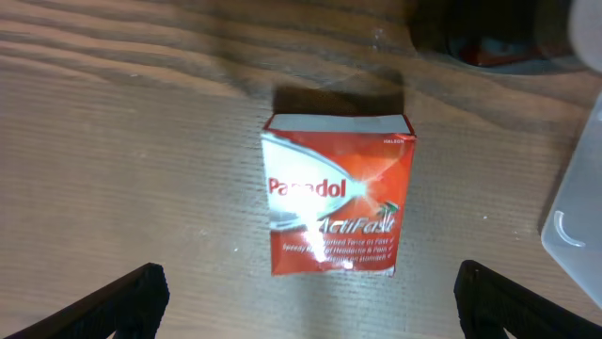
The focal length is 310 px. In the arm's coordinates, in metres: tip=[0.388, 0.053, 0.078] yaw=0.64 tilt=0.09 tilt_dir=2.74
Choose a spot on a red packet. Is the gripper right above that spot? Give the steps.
Red packet: at (337, 158)
Going straight down, the gripper lands at: (306, 198)
Gap right in the image ~ 0.013 m
Gap up in the image ~ 0.020 m
Image right, in the arm's axes = (cos(yaw), sin(yaw)) = (cos(0.64), sin(0.64)) = (0.802, 0.597)
Image up, in the arm's axes = (-sin(yaw), cos(yaw)) = (-0.597, 0.802)
Move = gap right * image right + gap up * image up = 0.013 * (0.802, 0.597) + 0.020 * (-0.597, 0.802) = (-0.002, 0.024) m
Goal = tip + move = (0.388, 0.053) + (-0.002, 0.024) = (0.386, 0.077) m
Length of the move = sqrt((-0.002)**2 + 0.024**2) = 0.024 m
Lined up (within 0.02 m)? 0.024 >= 0.02, so no
